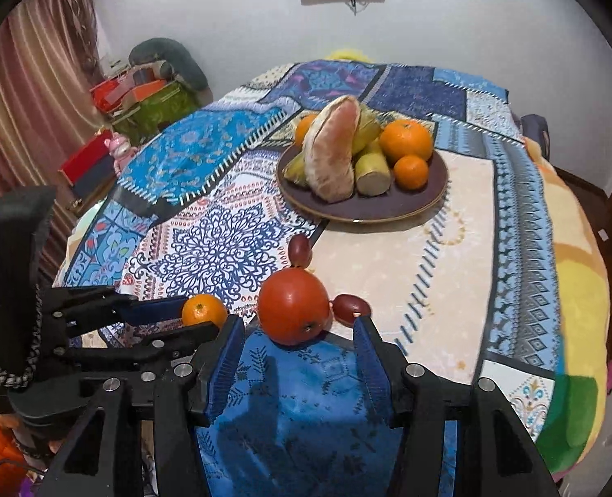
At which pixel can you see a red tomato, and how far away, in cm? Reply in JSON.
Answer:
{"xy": [292, 313], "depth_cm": 14.2}

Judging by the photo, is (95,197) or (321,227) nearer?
(321,227)

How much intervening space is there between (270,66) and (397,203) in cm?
139.2

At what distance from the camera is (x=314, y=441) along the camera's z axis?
0.112 metres

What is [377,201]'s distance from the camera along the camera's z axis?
0.244 m

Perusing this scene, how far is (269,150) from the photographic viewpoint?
0.329 m

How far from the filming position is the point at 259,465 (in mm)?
102

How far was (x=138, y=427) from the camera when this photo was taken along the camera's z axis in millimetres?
48

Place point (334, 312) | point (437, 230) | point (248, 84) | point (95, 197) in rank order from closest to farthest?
point (334, 312) → point (437, 230) → point (248, 84) → point (95, 197)

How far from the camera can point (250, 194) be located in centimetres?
27.9

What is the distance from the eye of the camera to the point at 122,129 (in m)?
1.150

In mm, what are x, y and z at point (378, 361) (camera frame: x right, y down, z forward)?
(27, 41, 83)

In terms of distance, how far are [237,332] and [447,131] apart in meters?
0.428

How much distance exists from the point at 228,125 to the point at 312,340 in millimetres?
371

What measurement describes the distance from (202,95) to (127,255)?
1.588 metres

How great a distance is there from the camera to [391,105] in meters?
0.410

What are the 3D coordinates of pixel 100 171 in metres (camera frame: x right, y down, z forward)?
(-0.819, -0.323, 0.731)

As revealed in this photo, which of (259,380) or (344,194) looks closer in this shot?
(259,380)
